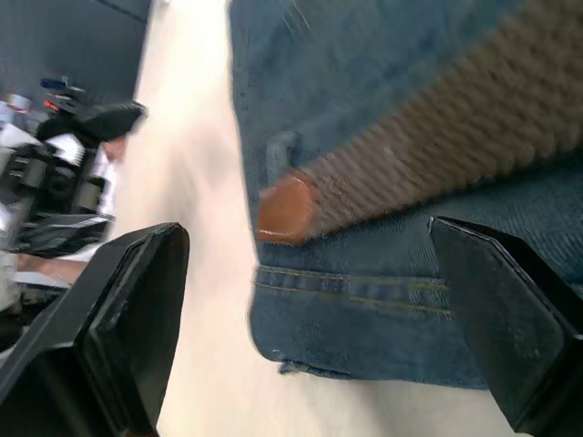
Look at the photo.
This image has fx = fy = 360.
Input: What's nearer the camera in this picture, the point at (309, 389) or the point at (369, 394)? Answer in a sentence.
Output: The point at (369, 394) is nearer the lens.
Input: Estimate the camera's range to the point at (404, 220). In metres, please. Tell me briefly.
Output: Around 0.120 meters.
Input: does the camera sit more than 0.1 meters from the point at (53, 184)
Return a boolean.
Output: true
